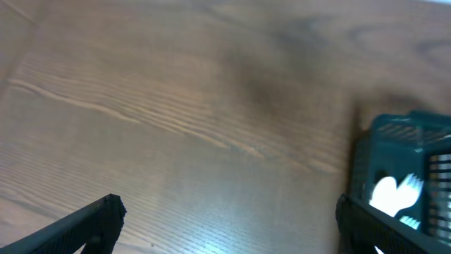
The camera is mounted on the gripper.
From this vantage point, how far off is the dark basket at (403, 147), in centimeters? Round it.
Approximately 35 cm.

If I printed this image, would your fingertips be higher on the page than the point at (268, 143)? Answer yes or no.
No.

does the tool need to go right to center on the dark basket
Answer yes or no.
Yes.

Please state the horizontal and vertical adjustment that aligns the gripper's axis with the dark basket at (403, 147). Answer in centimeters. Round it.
Right: 27 cm and down: 11 cm.

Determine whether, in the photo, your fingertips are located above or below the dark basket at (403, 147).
Below.

